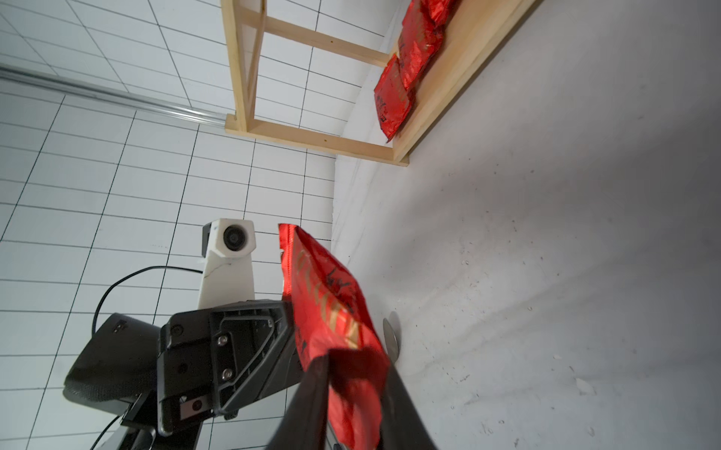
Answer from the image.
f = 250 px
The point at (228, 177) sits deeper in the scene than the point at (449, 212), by 51.7 centimetres.
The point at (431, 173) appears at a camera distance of 28.9 centimetres.
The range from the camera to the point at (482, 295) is 19.8 centimetres.
